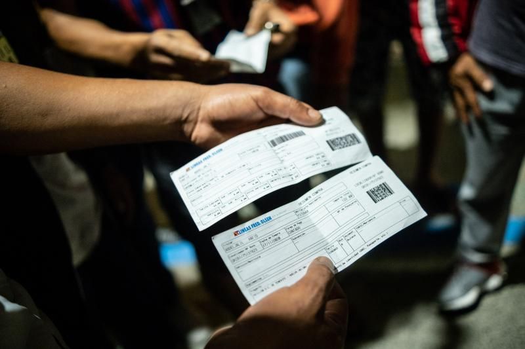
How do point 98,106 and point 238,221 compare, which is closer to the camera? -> point 238,221
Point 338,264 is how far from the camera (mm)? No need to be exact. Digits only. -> 471
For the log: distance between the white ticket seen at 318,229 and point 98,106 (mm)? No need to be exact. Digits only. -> 291
